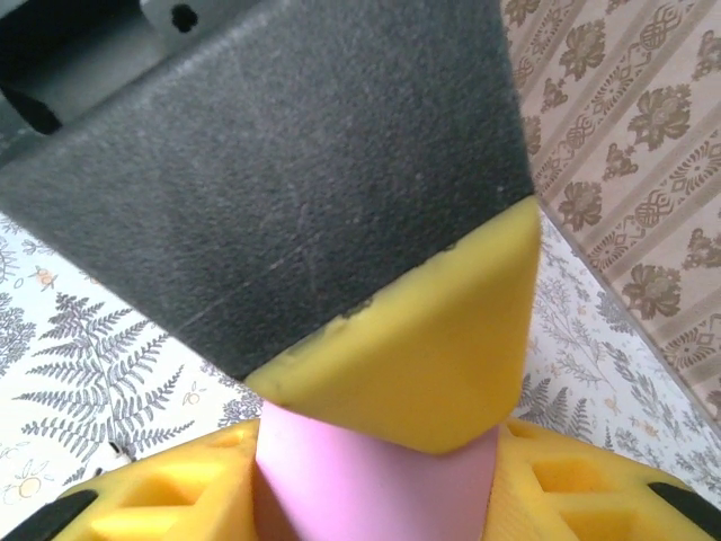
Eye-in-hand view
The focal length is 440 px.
Which is closer to the camera if you compare the case at x=361, y=486 and the point at x=549, y=38?

The case at x=361, y=486.

Along the viewing direction, how far away is the point at x=676, y=20?

~18.1 inches.

closest to cam between the point at x=466, y=485 and the point at x=180, y=202?

The point at x=180, y=202.

please estimate depth for the point at x=620, y=23

~20.2 inches.

Camera-to-point at x=69, y=218 range?

~1.5 inches.

